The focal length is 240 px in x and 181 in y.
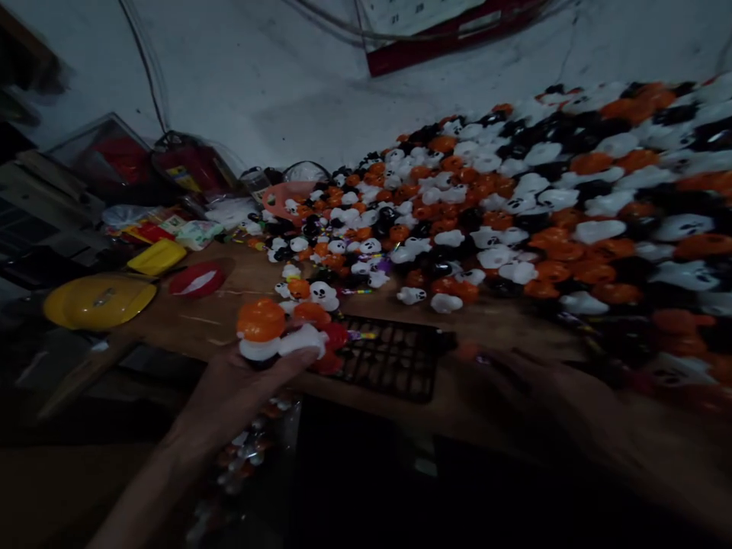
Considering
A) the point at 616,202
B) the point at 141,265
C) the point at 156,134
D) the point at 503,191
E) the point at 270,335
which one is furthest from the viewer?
the point at 156,134

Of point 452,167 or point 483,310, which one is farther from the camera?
point 452,167

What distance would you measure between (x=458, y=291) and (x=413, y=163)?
15.62 inches

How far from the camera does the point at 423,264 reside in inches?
17.09

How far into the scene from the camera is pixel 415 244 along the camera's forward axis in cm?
42.0

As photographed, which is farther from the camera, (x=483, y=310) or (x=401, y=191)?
(x=401, y=191)

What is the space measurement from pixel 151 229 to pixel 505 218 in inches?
43.52

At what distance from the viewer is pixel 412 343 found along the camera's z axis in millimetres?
362

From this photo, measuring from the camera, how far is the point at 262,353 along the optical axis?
0.595 feet

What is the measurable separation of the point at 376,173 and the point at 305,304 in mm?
498

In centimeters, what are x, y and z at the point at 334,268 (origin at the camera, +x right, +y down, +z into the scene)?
(-6.7, -1.6, 47.4)

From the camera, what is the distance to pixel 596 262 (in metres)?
0.343

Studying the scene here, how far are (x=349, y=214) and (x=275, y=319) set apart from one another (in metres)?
0.394

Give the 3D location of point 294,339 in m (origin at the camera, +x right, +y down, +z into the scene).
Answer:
(-0.062, 0.074, 0.199)

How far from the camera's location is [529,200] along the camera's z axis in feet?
1.298

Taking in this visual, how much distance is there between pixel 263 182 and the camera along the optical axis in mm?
759

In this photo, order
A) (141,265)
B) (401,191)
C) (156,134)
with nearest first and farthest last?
(401,191) → (141,265) → (156,134)

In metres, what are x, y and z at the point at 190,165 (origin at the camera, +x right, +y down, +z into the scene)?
(-0.743, -0.613, 0.915)

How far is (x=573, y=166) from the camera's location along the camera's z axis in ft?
1.281

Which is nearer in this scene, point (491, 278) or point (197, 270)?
point (491, 278)

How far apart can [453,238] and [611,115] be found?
1.059 ft

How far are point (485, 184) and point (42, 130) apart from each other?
1985 mm

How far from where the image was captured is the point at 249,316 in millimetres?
158
